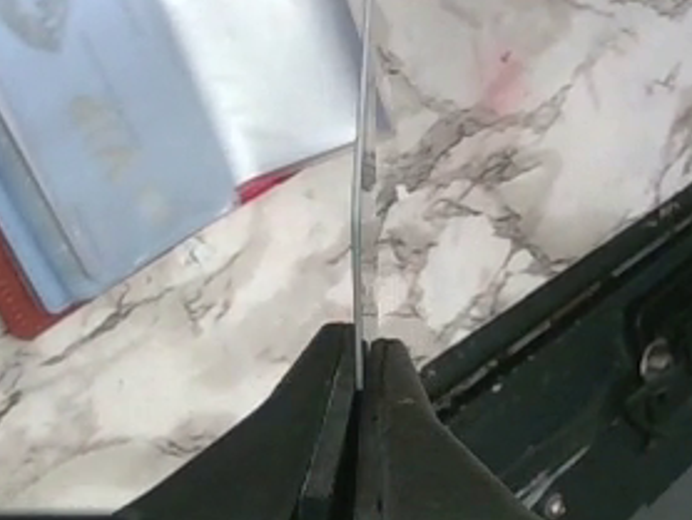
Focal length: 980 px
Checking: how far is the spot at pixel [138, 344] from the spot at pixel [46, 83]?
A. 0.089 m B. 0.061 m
A
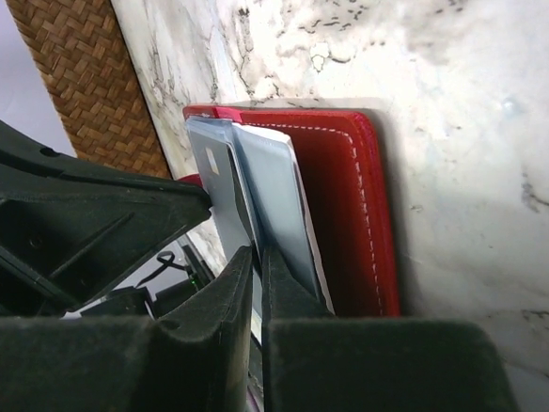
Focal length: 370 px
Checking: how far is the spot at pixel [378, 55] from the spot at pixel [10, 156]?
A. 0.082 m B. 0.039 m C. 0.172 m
C
